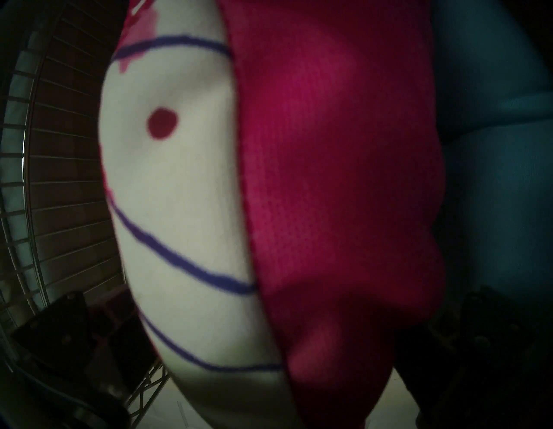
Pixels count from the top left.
How far from the camera would you say the surface at (228, 172) is? Round it.
I'd say 0.04 meters.

Figure out whether the surface at (467, 272) or the surface at (125, 159) is nearer the camera.
Pretty sure it's the surface at (125, 159).

Based on this photo, what's the distance between the surface at (467, 272) and the surface at (228, 172)? Round it.
Around 0.11 meters, point to point.

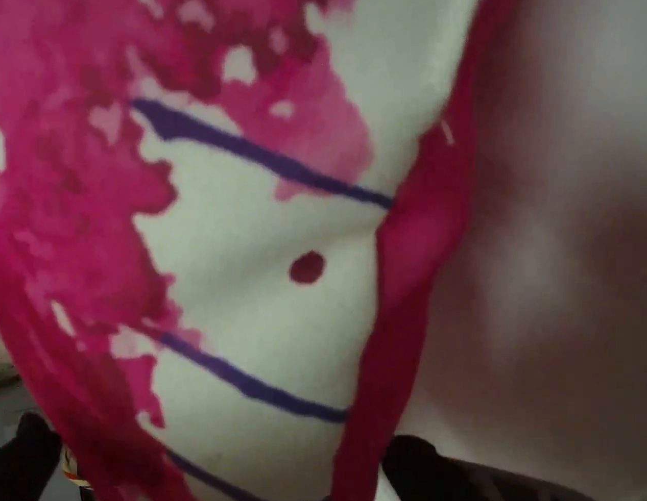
How far from the camera would you say the surface at (458, 446) is? Round it.
I'd say 0.21 meters.

Figure out whether the surface at (570, 450) or the surface at (473, 418) is nearer the camera.
Pretty sure it's the surface at (570, 450).

Based on this photo, what's the distance between the surface at (458, 446) and the surface at (570, 450)? Round it.
Around 0.05 meters, point to point.

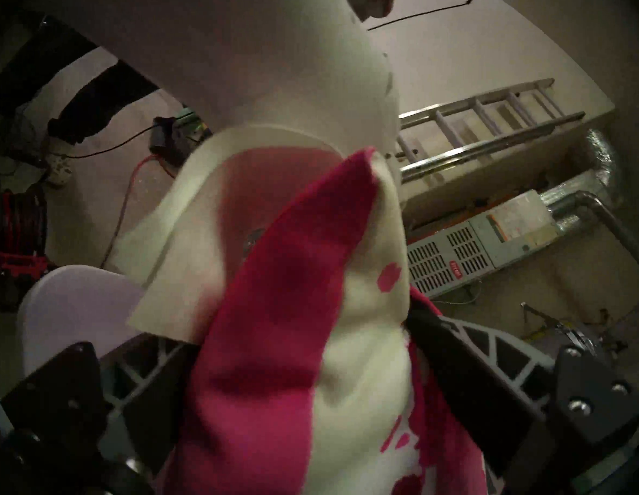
How far from the camera would you say the surface at (583, 177) is? Round it.
I'd say 1.54 meters.

Figure out whether the surface at (88, 300) or the surface at (477, 123) is nearer the camera.
Pretty sure it's the surface at (88, 300).

Based on this photo, what's the distance between the surface at (576, 304) and the surface at (496, 106)? Round it.
Around 1.72 meters, point to point.

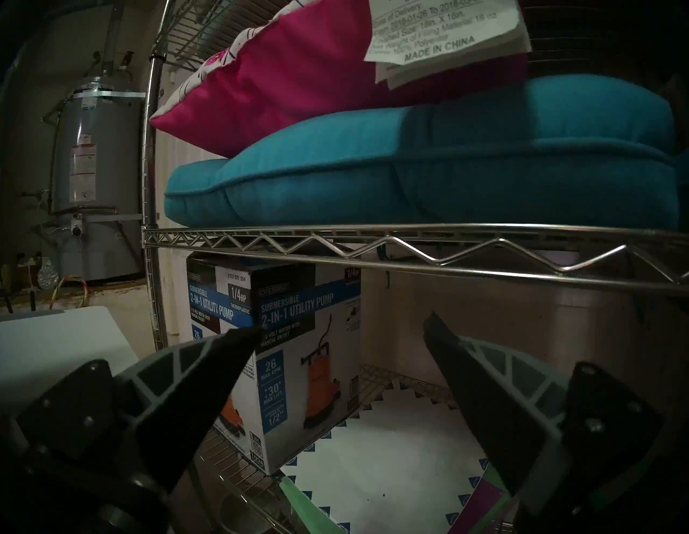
How far from the camera would you say the surface at (282, 305) is? Round it.
I'd say 0.35 meters.

Figure out whether the surface at (535, 454) or the surface at (409, 159) is nearer the camera.
Pretty sure it's the surface at (535, 454).

Based on this photo, what's the distance between the surface at (410, 198) and the surface at (322, 56)? Round it.
Around 0.14 meters, point to point.

